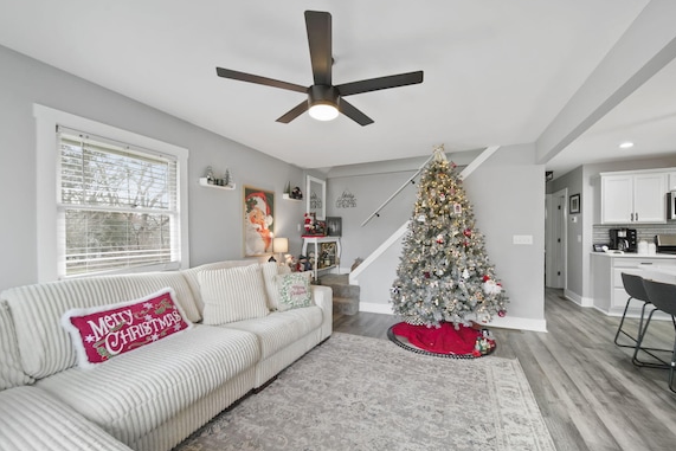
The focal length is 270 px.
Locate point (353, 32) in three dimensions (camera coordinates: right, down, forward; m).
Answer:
(0.10, -1.15, 1.66)

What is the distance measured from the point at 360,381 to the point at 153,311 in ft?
5.40

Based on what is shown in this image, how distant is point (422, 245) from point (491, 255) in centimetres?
124

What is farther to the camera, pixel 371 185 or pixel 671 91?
pixel 371 185

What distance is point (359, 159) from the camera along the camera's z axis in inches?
173

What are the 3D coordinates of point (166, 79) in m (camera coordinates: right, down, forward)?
(-1.33, -1.13, 2.24)

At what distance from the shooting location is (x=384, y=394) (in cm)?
200

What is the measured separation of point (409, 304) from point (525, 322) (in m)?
1.68

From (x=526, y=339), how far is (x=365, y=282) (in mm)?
2186

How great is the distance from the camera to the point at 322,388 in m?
2.09

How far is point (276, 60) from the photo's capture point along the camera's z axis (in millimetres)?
1968

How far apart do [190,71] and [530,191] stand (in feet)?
12.9

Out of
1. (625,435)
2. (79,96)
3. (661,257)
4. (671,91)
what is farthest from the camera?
(661,257)

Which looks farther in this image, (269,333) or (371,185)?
(371,185)

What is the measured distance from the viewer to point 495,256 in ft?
11.8

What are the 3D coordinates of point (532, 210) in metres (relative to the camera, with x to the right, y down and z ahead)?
(2.55, -0.19, 3.44)

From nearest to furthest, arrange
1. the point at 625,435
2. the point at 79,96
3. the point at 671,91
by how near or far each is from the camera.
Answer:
the point at 625,435, the point at 671,91, the point at 79,96

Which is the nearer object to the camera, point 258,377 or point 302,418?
point 302,418

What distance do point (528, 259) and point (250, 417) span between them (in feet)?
11.9

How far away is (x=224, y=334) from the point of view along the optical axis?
196 cm

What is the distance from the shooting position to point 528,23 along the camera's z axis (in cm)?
153

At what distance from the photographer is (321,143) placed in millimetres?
3666

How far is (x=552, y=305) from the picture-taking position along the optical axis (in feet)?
13.9
